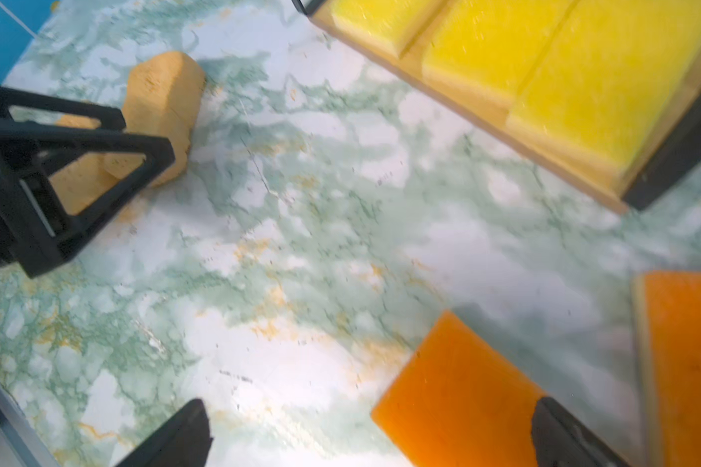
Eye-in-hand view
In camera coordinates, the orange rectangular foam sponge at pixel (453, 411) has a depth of 169 mm.
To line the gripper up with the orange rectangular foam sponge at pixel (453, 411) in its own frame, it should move 44 mm right and 67 mm down.
